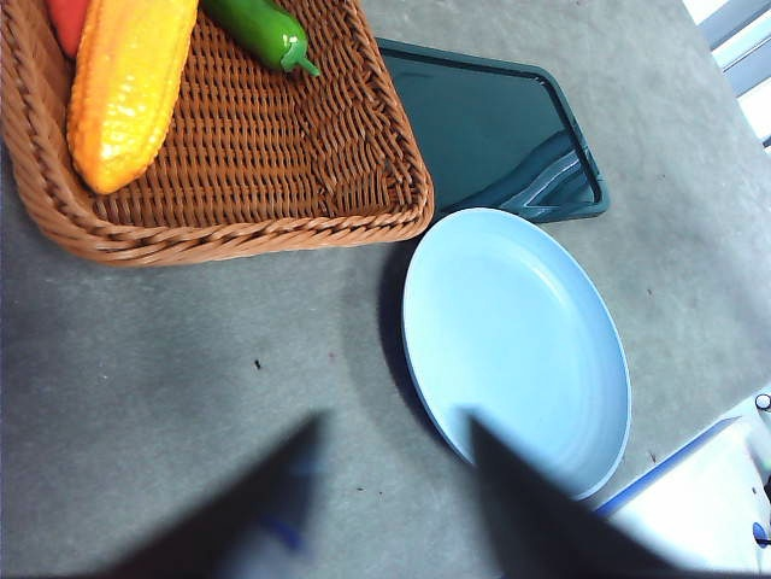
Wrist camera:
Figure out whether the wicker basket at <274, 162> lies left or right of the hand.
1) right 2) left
2
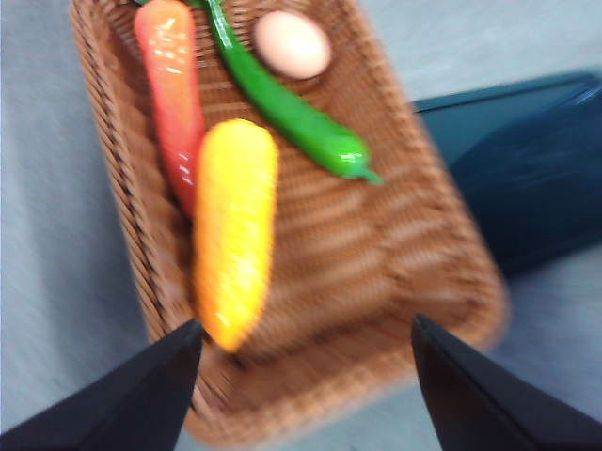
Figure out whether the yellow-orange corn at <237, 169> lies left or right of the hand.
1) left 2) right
1
